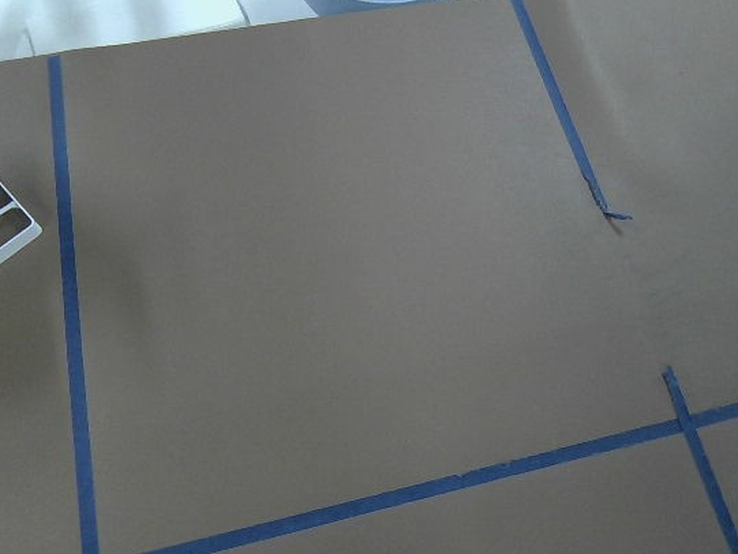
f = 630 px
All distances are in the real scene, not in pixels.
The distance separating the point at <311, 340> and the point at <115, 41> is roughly 418 mm.
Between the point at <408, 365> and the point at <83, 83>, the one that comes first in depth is the point at <408, 365>.
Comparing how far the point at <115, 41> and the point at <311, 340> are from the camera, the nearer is the point at <311, 340>.
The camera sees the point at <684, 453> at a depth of 428 mm.
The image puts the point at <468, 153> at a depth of 509 mm.
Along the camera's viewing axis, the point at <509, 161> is 509 mm out.
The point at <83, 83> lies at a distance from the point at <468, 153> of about 311 mm.
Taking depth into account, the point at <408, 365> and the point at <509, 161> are 188 mm apart.
